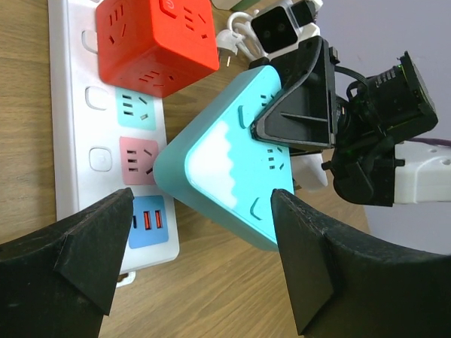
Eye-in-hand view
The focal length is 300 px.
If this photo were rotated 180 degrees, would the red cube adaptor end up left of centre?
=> No.
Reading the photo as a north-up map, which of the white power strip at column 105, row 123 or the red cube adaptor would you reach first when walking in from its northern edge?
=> The red cube adaptor.
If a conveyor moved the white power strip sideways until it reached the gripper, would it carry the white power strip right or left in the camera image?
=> Right.
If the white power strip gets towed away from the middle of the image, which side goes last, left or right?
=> Right.
